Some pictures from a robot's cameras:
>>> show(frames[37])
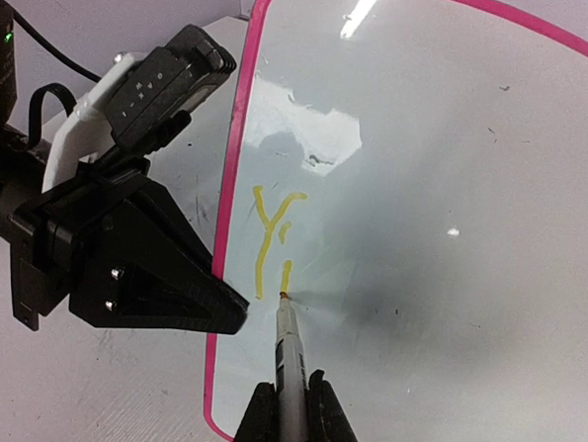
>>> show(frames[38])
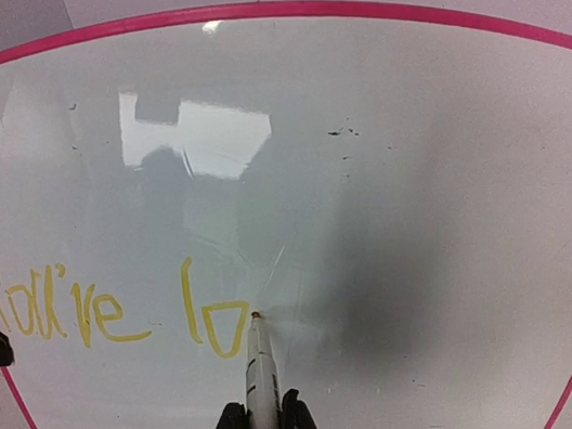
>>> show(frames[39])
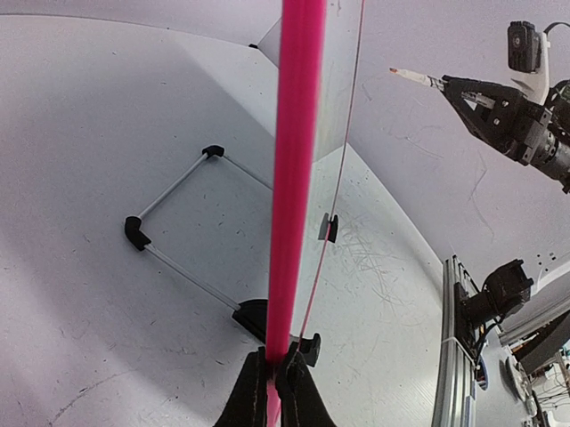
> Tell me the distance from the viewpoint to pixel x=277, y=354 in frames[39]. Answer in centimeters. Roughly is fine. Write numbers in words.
Eight centimetres.
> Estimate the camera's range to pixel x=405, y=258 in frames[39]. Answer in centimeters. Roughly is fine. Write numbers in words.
Fifty centimetres.
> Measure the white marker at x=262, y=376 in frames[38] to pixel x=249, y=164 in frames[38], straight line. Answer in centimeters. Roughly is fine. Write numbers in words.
Eight centimetres.
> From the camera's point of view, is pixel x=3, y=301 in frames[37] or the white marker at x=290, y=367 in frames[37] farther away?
Pixel x=3, y=301 in frames[37].
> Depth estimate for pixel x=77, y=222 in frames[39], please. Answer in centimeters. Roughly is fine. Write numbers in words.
Seventeen centimetres.
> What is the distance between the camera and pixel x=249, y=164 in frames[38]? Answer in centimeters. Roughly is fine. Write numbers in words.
Fourteen centimetres.
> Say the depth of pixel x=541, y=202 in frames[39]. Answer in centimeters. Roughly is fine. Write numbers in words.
Fifty-two centimetres.
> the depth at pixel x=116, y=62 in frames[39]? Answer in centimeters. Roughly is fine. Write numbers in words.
Thirty centimetres.
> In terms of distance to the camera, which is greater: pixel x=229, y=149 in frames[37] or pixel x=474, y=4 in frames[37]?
Pixel x=229, y=149 in frames[37].
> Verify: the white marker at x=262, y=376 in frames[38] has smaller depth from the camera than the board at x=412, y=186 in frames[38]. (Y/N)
Y.
